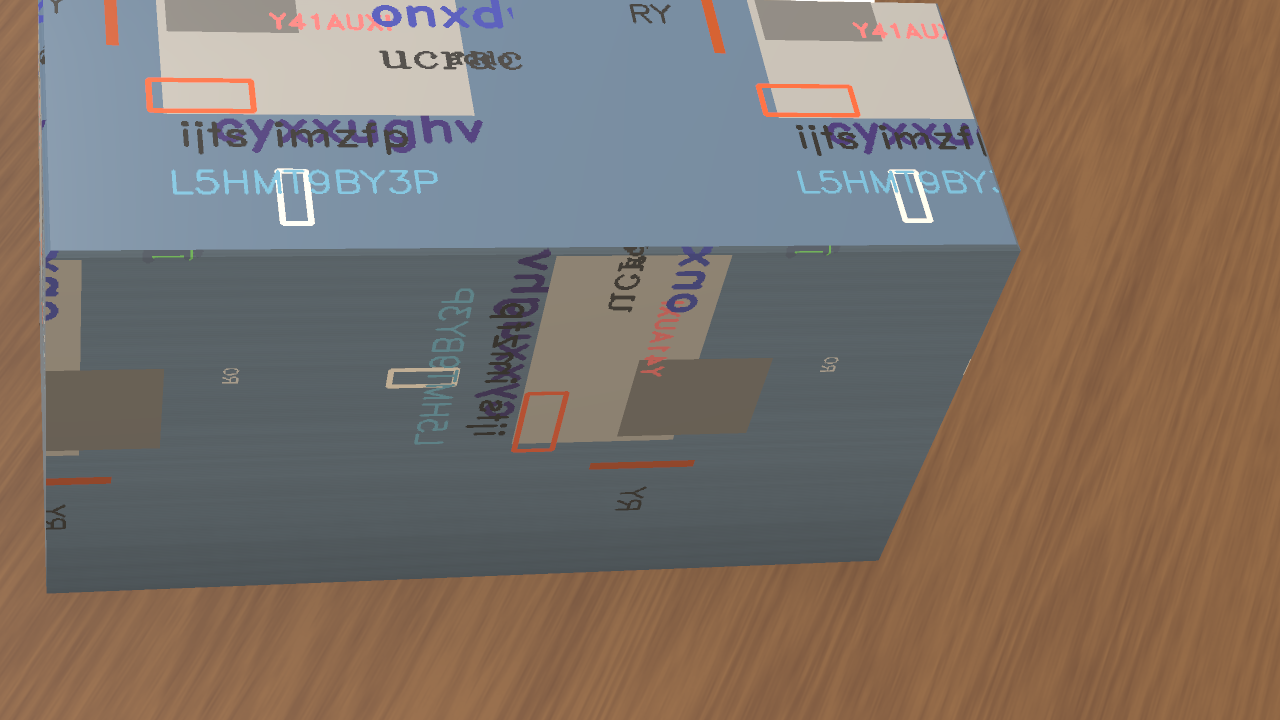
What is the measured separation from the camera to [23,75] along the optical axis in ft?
1.750

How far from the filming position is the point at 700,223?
410 millimetres

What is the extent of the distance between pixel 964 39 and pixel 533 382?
0.211 meters

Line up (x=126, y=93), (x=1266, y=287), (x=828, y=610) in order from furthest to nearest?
(x=1266, y=287)
(x=828, y=610)
(x=126, y=93)

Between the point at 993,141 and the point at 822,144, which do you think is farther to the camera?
the point at 993,141

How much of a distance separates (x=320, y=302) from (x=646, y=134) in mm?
63

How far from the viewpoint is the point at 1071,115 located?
58.6 cm

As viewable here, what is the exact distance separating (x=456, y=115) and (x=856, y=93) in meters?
0.072

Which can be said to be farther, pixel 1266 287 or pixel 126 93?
pixel 1266 287

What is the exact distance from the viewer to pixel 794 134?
42.7 cm

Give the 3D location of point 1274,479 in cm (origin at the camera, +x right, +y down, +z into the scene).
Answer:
(13.5, 2.5, 52.7)

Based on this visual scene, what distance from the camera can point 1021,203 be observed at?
565 millimetres

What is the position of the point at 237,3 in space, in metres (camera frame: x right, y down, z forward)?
(-0.069, -0.061, 0.422)

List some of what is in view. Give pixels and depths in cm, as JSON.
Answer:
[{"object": "box", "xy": [497, 284], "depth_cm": 40.5}]

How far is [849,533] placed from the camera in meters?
0.483

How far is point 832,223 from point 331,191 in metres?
0.084

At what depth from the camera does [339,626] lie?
18.18 inches

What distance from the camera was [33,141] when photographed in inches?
20.56
